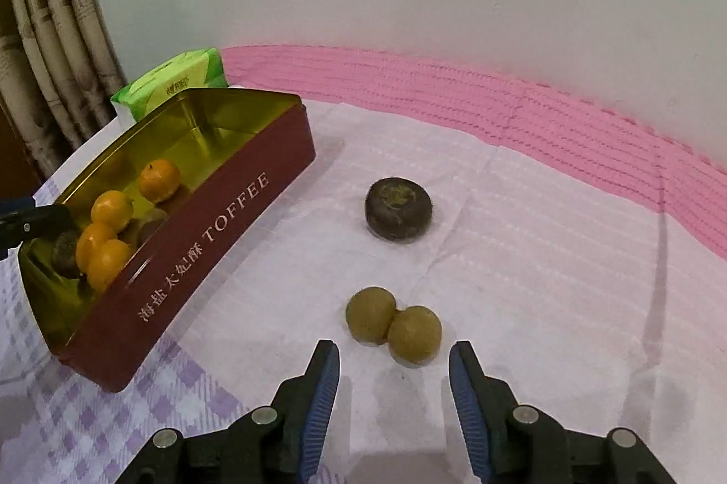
1. The arm nudges the orange tangerine at column 99, row 233 directly toward the dark round fruit at column 396, row 205. In which image direction does the orange tangerine at column 99, row 233 move, left or right?
right
2. From the camera, which is not to the right of the other, the orange tangerine at column 99, row 233 or the dark round fruit at column 396, row 205?
the orange tangerine
